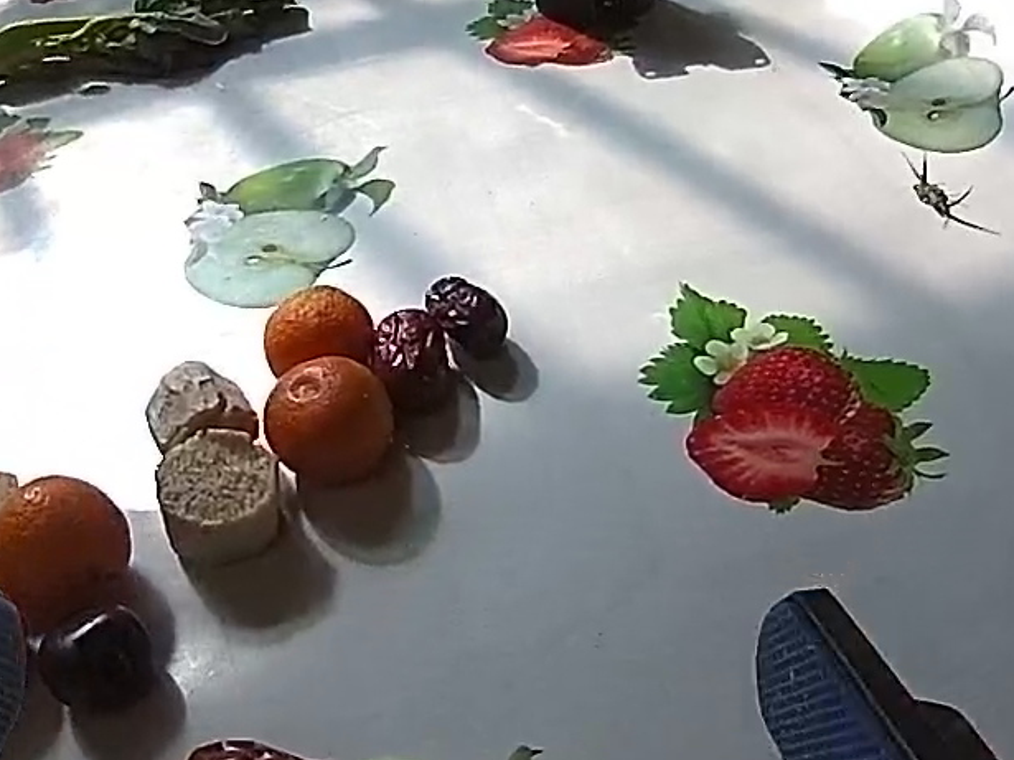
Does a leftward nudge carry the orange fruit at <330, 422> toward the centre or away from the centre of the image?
away from the centre
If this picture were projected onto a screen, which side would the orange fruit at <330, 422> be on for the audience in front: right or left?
left
